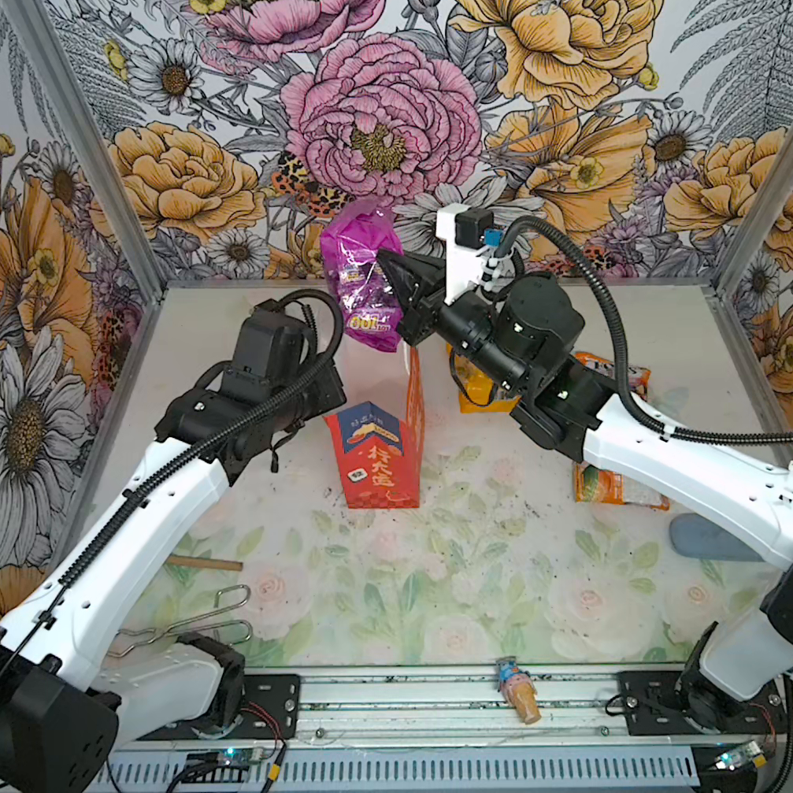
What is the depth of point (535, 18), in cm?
88.4
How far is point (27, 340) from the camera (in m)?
0.871
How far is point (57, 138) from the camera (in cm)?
94.6
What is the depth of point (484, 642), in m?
0.809
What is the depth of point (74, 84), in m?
0.939
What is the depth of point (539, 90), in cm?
96.7
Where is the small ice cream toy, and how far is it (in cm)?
(519, 688), 74.4 cm
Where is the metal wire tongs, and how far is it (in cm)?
(173, 628), 81.4 cm
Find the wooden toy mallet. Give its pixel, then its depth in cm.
(175, 561), 86.3 cm
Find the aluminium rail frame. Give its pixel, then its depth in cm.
(548, 729), 74.8 cm
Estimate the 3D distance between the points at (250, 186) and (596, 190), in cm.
63.8
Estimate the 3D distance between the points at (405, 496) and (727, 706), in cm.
46.6
